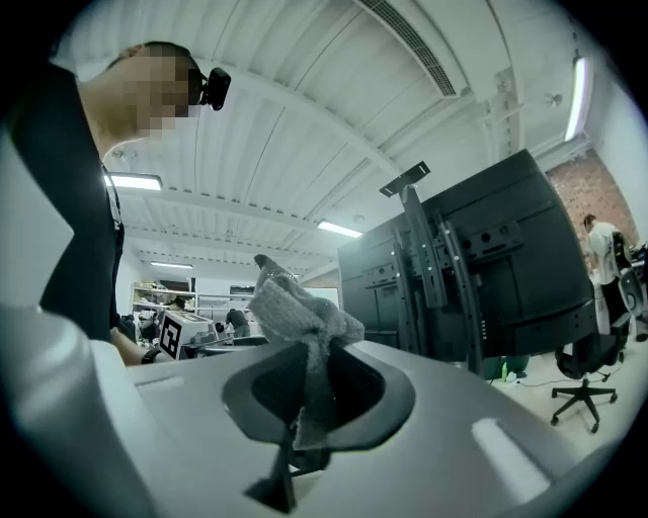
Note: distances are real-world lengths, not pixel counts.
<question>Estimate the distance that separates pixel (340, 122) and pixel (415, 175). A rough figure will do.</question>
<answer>106cm.</answer>
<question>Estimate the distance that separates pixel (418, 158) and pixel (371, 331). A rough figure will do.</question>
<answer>209cm.</answer>
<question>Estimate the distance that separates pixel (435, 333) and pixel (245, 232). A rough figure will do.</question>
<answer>338cm.</answer>
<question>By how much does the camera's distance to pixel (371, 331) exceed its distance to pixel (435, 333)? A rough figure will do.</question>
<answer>29cm.</answer>
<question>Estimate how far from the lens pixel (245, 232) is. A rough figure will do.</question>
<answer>300cm.</answer>
